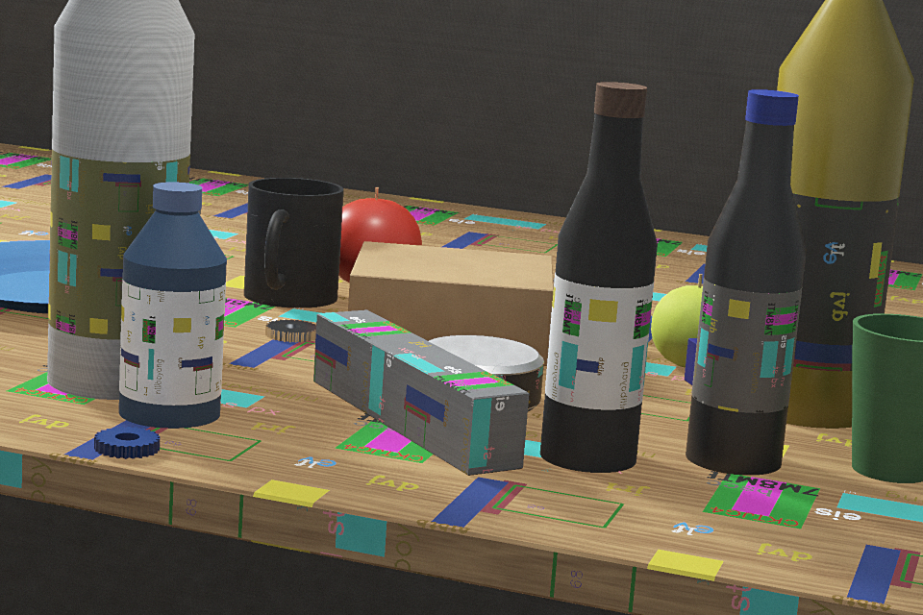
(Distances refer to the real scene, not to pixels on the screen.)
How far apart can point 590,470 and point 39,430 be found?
335 millimetres

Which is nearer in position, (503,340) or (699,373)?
(699,373)

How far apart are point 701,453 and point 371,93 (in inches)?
34.87

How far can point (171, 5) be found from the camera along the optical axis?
1.21 m

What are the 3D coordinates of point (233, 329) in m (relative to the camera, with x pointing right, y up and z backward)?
(-0.169, -0.016, -1.435)

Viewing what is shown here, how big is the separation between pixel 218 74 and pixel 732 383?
1.00 meters

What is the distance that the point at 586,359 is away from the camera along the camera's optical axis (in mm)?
1152

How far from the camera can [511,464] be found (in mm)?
1160

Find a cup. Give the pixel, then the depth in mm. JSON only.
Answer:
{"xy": [887, 397], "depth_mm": 1175}

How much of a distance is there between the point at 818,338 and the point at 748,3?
649 mm

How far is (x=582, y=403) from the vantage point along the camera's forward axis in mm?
1159

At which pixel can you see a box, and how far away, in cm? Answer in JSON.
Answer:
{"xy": [422, 391], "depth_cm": 118.6}

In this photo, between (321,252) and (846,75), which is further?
(321,252)

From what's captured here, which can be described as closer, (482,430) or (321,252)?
(482,430)

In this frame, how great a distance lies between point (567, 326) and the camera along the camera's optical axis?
45.48 inches

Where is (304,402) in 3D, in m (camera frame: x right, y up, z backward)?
(-0.103, -0.062, -1.268)

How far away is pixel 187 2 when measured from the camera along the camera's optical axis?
2.03 m

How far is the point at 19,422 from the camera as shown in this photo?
118.4 cm

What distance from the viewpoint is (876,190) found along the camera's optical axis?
126.0 cm
